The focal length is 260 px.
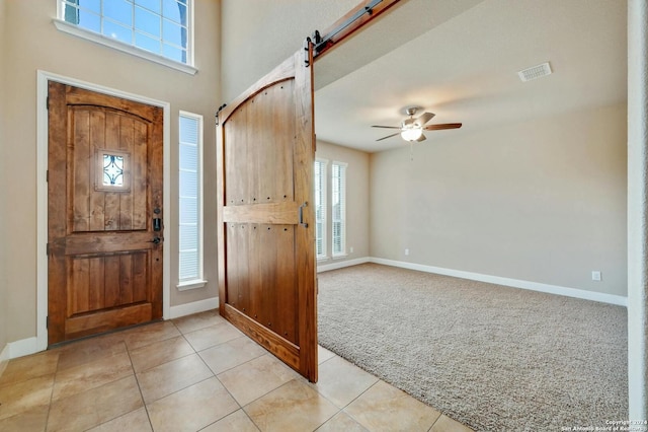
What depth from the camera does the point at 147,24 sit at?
2.88 metres

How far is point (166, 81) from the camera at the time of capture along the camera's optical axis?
293 cm

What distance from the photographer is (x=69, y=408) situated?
1644 millimetres

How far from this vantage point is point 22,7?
7.33 ft

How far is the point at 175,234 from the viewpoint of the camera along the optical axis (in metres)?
2.98

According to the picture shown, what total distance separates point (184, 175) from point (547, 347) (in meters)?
4.13

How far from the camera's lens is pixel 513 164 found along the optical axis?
4410 mm

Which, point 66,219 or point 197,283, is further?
point 197,283

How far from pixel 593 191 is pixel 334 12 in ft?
14.4

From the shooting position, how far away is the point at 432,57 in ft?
8.32

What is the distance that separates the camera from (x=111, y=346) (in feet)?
7.82

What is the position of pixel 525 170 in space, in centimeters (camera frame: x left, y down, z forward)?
(-332, -74, 429)

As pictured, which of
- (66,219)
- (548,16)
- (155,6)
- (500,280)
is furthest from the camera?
(500,280)

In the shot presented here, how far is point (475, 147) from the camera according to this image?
15.8ft

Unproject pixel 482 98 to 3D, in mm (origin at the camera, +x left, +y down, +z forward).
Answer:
(-2080, -1535, 3424)

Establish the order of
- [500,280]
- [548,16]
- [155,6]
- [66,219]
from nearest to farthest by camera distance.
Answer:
[548,16] < [66,219] < [155,6] < [500,280]

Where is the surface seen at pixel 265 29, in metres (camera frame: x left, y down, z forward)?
(0.55, -1.75, 2.46)

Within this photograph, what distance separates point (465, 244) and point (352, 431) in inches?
171

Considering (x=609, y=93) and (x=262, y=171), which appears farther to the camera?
(x=609, y=93)

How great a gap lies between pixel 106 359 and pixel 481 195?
5573mm

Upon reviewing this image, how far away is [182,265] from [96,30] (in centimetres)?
252

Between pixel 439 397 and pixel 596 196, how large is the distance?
13.0 ft

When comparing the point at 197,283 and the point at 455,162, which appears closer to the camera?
the point at 197,283
